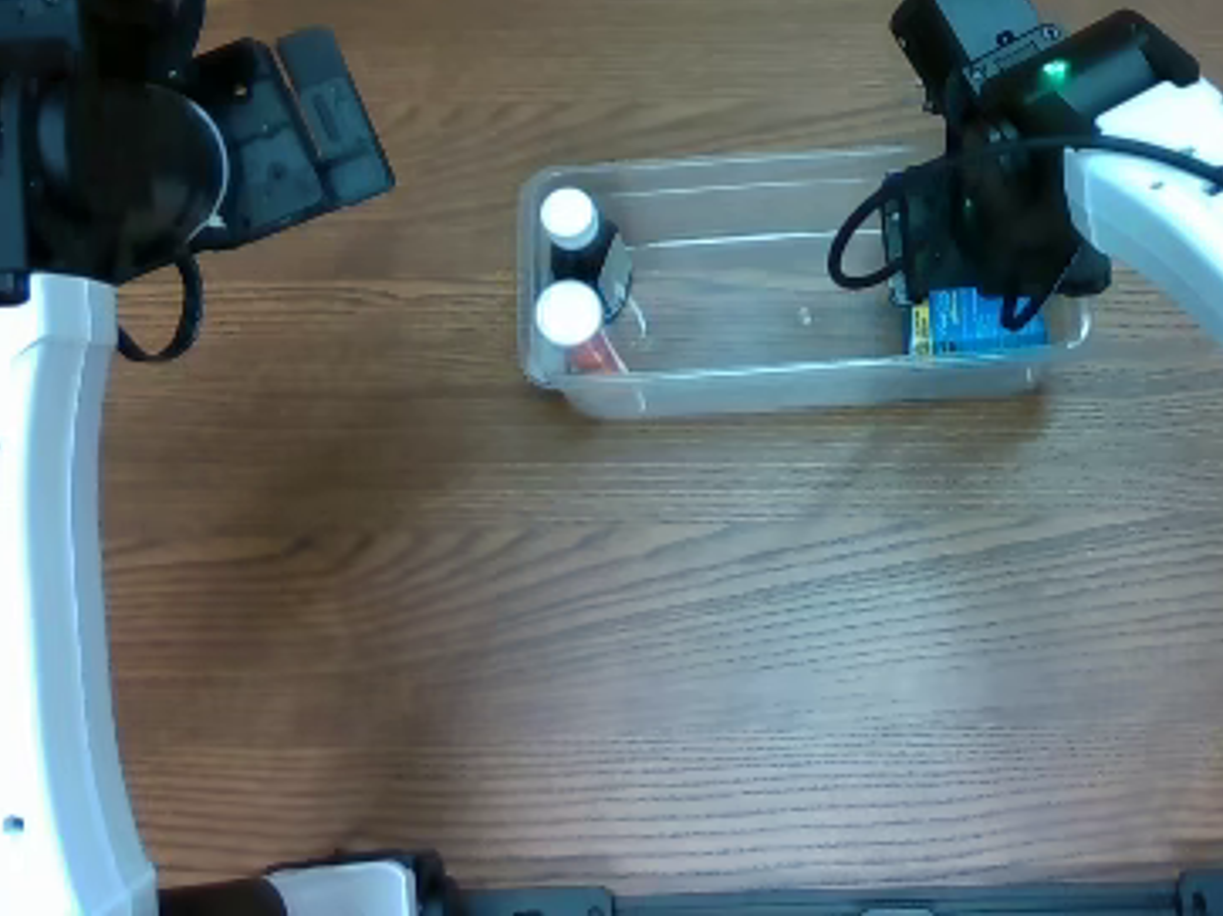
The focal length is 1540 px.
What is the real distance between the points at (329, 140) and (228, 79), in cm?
4.3
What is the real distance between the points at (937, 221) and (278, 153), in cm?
33.8
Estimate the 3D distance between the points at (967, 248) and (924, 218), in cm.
3.0
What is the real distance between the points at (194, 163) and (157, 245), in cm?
3.3
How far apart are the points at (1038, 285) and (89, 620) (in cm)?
49.3
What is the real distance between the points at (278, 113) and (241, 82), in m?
0.017
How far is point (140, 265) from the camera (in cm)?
56.1
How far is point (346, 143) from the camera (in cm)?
58.5
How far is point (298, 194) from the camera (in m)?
0.564
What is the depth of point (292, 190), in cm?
56.4
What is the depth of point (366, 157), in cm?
58.6
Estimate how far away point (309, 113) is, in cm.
58.3
